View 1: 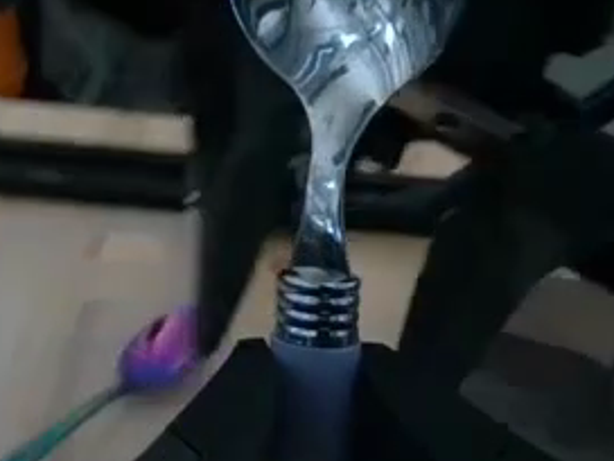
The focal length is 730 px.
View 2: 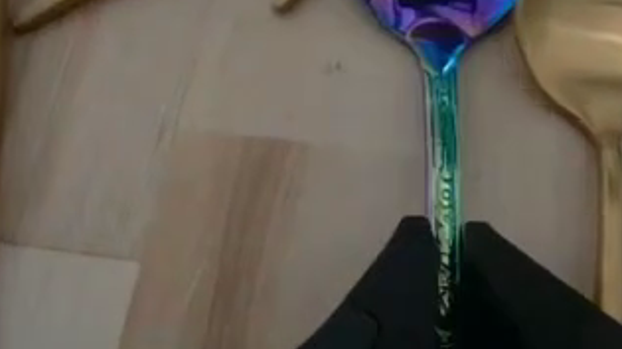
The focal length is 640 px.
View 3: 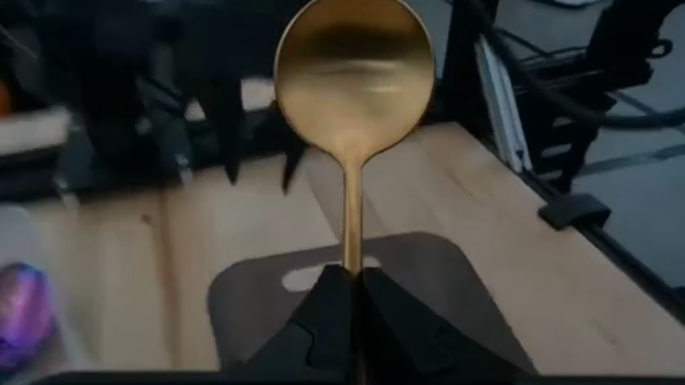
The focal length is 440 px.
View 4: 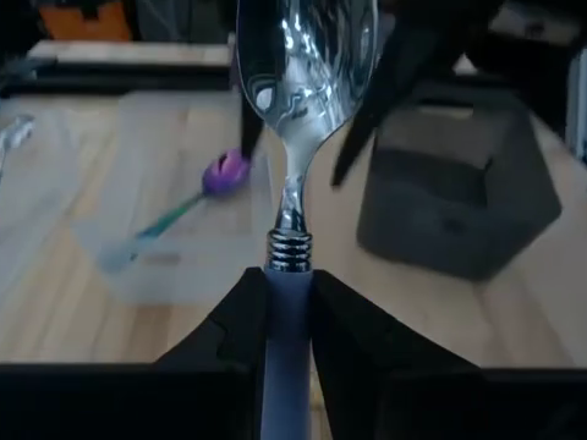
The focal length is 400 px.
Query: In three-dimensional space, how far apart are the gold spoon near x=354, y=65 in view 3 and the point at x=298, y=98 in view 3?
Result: About 1.8 cm.
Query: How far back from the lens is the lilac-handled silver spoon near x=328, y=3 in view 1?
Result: Somewhere near 10.5 cm.
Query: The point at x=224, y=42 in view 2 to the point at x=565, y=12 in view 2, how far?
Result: Straight line: 5.5 cm.
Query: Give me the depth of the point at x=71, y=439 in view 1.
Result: The depth is 37.2 cm.
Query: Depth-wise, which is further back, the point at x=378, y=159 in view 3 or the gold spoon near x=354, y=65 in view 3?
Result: The point at x=378, y=159 in view 3 is further away.
